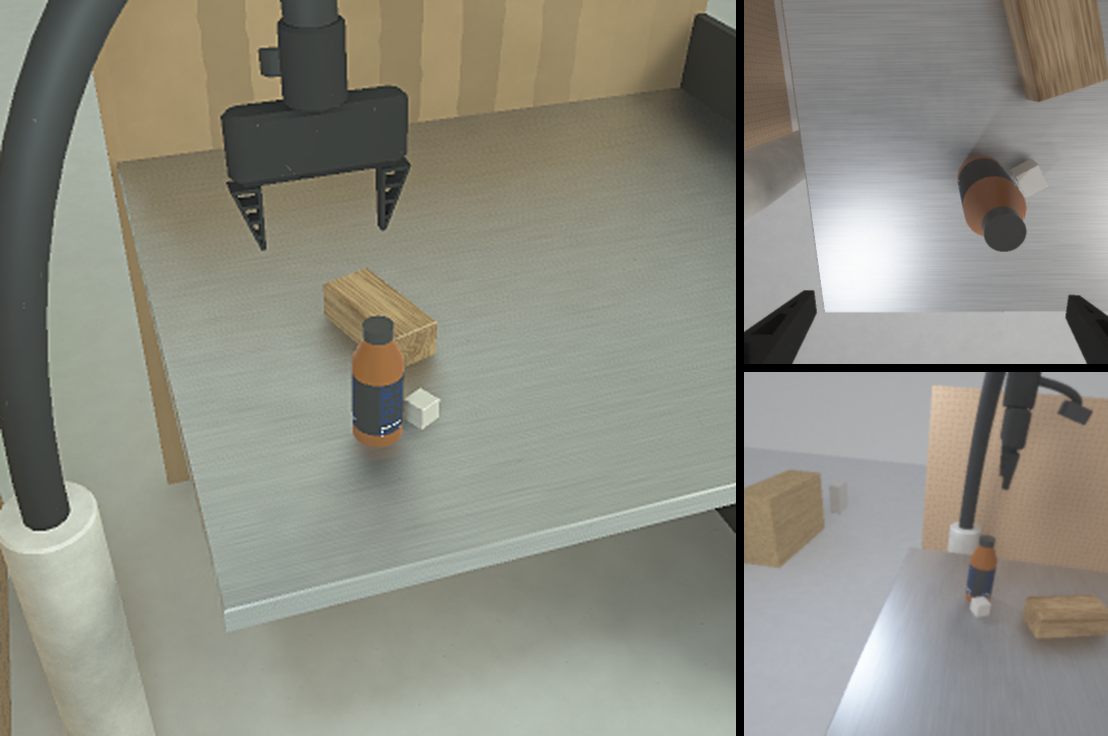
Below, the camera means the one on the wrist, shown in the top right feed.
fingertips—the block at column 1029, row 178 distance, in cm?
22 centimetres.
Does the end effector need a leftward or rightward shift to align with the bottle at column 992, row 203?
Right.
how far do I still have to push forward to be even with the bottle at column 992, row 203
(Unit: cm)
11 centimetres.
